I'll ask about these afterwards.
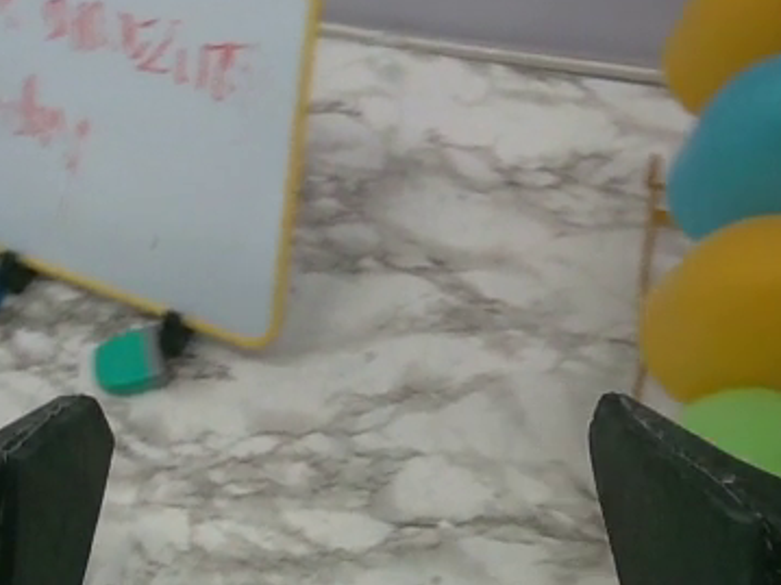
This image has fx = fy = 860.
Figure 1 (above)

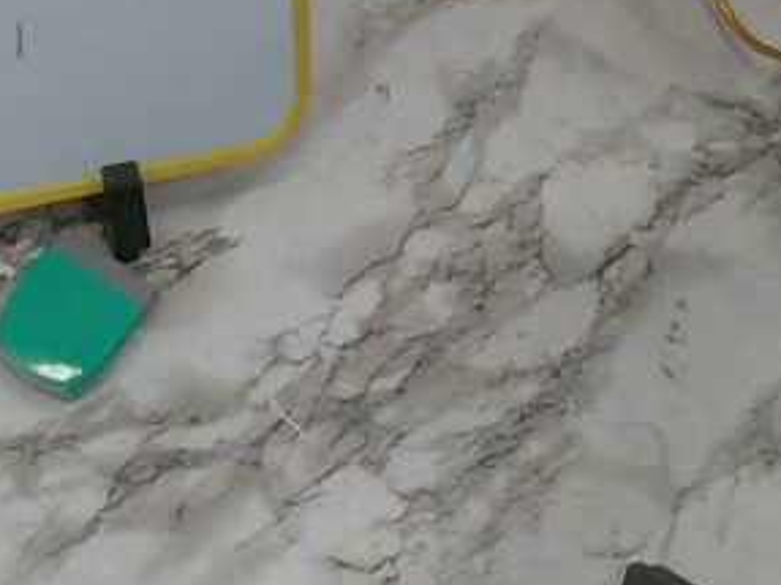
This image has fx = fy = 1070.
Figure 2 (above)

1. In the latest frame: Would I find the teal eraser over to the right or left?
left
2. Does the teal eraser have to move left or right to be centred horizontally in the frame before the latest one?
right
